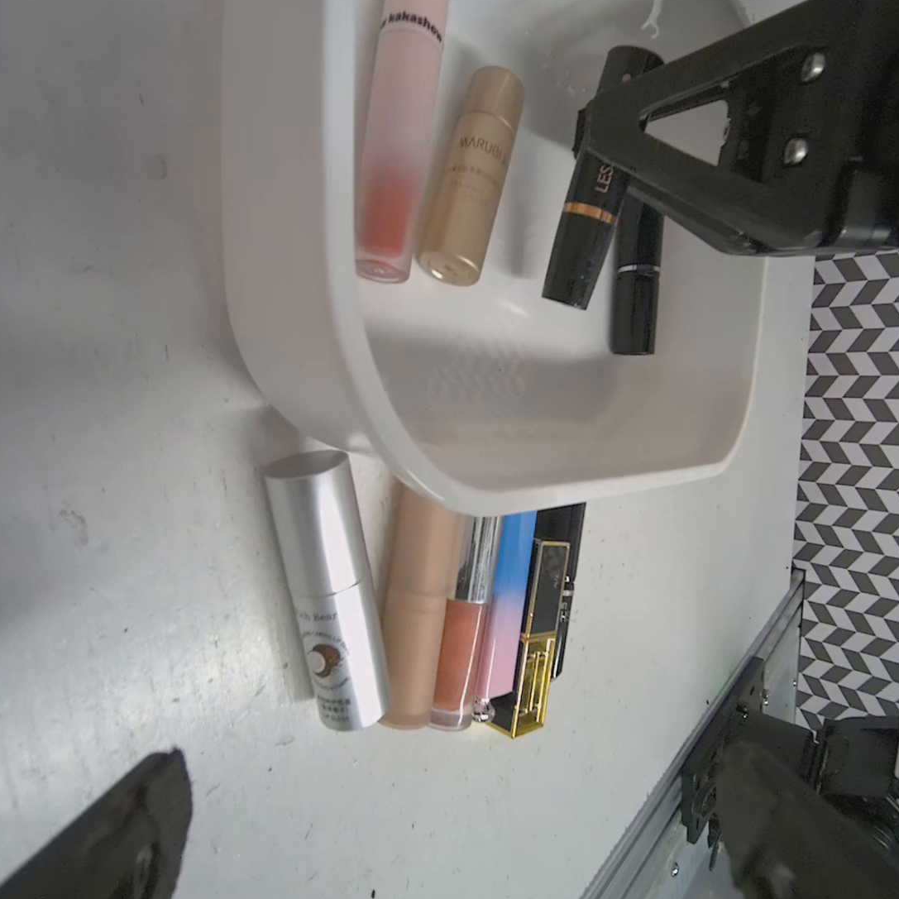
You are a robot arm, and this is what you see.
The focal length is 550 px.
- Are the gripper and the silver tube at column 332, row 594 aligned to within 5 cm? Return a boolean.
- true
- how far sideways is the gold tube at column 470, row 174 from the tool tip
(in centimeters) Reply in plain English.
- For the fingers to line up with the gold tube at column 470, row 174, the hand should shift 1.5 cm right.
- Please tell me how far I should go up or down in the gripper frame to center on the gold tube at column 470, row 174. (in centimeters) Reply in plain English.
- For the arm to point straight at the gold tube at column 470, row 174, its up/down shift in the tool frame is 8.1 cm up.
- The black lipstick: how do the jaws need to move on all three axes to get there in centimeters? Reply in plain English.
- For the jaws to reach the black lipstick, they need to travel 5.5 cm right, 6.0 cm up and 14.5 cm forward.
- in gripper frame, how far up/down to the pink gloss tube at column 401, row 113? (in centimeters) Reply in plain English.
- For the arm to point straight at the pink gloss tube at column 401, row 113, its up/down shift in the gripper's frame is 9.7 cm up.
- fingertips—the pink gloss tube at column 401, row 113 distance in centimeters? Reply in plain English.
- Straight-line range from the fingertips to the pink gloss tube at column 401, row 113: 16.3 cm.
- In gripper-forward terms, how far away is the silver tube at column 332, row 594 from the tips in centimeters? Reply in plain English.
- The forward offset of the silver tube at column 332, row 594 from the gripper's fingertips along the tool axis is 5.9 cm.
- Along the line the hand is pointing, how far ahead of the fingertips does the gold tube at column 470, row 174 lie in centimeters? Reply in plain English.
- The approach-axis offset between the TCP and the gold tube at column 470, row 174 is 14.4 cm.
